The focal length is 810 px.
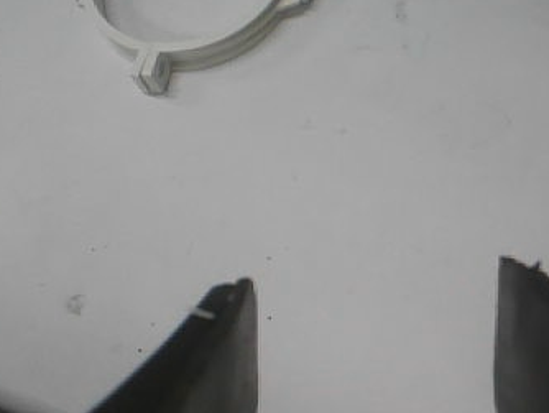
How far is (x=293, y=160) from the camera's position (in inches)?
16.44

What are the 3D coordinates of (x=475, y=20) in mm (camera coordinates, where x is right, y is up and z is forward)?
(109, 101, 426)

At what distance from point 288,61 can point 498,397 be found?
1.116 ft

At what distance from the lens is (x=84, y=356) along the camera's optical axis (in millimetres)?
402

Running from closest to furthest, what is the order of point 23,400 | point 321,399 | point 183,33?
point 321,399
point 23,400
point 183,33

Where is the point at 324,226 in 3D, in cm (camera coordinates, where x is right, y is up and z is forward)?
(2.5, -1.0, 40.1)

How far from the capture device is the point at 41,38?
47.6 cm

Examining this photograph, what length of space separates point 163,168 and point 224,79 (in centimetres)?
5.9

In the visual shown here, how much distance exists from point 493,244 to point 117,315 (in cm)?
18.2

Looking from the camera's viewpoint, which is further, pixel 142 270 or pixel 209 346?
pixel 142 270

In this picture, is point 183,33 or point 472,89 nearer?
point 472,89

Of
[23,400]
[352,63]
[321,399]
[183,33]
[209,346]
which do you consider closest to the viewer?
[209,346]

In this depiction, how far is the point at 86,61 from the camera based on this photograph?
1.523 feet

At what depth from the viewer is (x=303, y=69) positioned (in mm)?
436

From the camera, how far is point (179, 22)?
462 millimetres

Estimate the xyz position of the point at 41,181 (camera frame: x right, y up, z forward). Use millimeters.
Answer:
(-120, 14, 441)

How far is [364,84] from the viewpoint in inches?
16.74

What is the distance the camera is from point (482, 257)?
0.380 metres

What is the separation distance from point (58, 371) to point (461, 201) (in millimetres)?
205

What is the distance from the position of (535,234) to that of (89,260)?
21.8 centimetres

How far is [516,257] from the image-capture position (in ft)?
1.234

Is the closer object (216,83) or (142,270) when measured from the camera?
(142,270)

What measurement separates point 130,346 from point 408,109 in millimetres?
178
